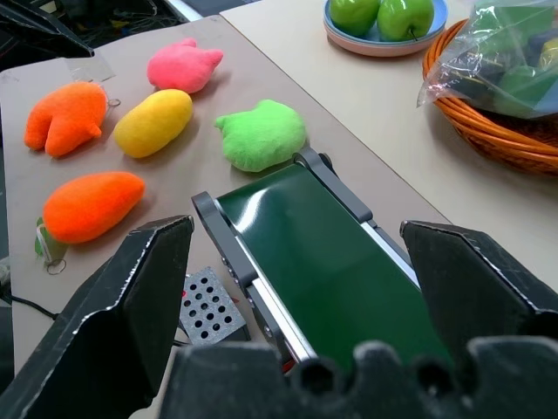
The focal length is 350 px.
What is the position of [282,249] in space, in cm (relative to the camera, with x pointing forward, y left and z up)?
(24.8, -0.6, -2.9)

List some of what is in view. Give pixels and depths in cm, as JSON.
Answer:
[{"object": "pink plush", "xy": [185, 65], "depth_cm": 45.3}, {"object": "toy", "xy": [65, 117], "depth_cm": 40.6}]

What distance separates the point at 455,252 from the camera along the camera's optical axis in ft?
0.25

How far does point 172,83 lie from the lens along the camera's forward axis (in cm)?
45.4

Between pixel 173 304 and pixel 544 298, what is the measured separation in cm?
7.5

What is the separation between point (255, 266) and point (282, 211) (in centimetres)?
5.2

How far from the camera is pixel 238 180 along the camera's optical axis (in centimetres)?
37.5

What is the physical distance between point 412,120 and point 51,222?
40.9 centimetres

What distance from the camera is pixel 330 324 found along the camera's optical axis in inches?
8.24

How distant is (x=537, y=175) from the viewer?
351 mm

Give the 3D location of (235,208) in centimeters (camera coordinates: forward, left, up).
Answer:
(27.7, 3.0, 0.0)

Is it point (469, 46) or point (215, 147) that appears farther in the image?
point (215, 147)

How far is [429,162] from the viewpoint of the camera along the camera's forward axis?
1.240 feet

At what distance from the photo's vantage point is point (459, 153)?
1.262 feet

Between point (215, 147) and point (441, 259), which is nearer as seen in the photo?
point (441, 259)

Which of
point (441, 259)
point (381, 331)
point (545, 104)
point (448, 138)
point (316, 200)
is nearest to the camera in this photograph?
point (441, 259)

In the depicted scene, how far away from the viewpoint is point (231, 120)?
1.219 ft

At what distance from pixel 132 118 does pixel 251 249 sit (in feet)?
0.78
